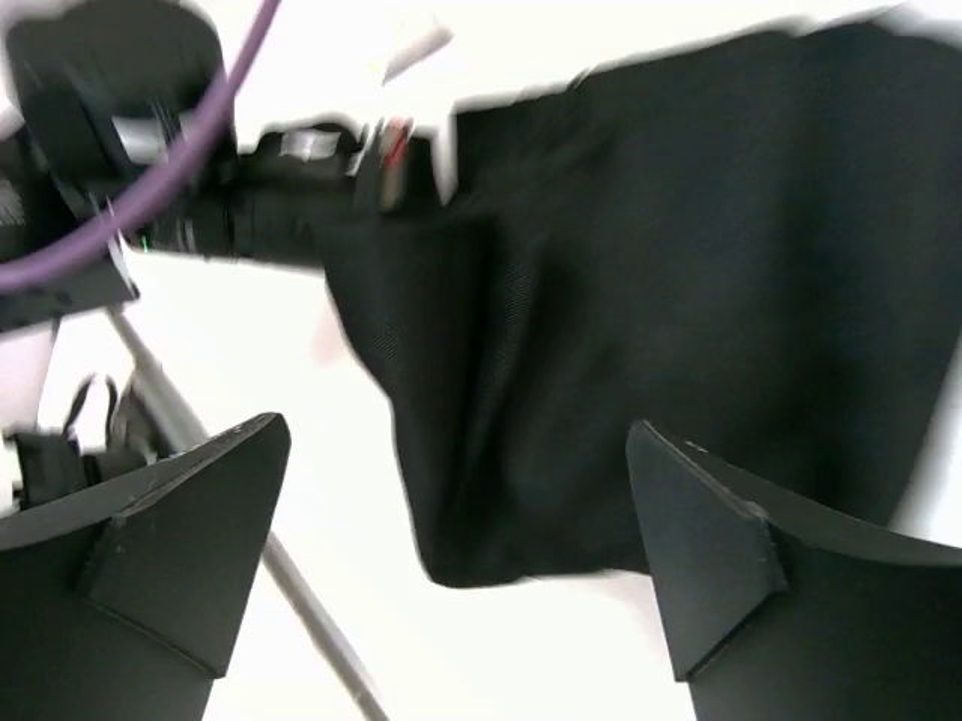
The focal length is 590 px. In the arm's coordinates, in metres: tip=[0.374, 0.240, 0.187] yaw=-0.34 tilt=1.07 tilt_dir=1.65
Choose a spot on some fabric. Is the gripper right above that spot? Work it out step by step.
Fabric: pixel (702, 244)
Spot straight below the gripper: (681, 417)
Gap right in the picture ≈ 0.012 m
Gap up in the picture ≈ 0.083 m
Picture right, in the arm's axes = (cos(yaw), sin(yaw)) = (cos(-0.34), sin(-0.34)) = (0.943, -0.333)
Picture up, in the arm's axes = (-sin(yaw), cos(yaw)) = (0.333, 0.943)
Move = gap right × picture right + gap up × picture up = 0.012 × (0.943, -0.333) + 0.083 × (0.333, 0.943) = (0.039, 0.074) m
New position = tip + move = (0.374, 0.240) + (0.039, 0.074) = (0.413, 0.314) m
Length of the move = √(0.039² + 0.074²) = 0.084 m
Lined up (within 0.02 m)? 0.084 ≥ 0.02, so no
